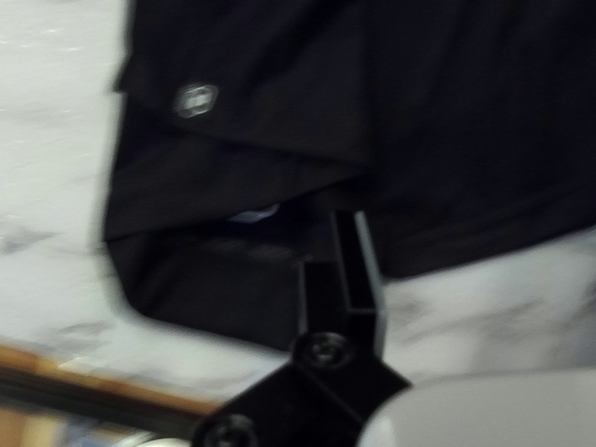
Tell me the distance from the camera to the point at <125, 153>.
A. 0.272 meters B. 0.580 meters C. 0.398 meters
C.

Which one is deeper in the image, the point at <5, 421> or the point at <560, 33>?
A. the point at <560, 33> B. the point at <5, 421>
B.

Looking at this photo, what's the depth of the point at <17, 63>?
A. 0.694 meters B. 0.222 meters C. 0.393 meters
C.

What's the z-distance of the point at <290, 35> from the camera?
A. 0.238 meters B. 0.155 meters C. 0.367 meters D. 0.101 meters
C.

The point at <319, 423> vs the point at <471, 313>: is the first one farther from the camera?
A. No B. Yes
A.

